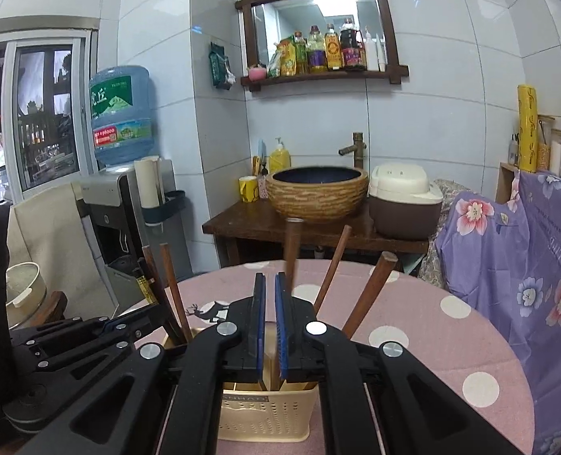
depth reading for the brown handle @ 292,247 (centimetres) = 14.6
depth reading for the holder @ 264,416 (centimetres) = 17.6
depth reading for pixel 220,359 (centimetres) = 6.8
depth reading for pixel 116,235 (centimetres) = 86.7
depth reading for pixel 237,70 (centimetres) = 100.8
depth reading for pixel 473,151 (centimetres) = 83.8
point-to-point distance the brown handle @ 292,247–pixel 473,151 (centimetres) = 117.5
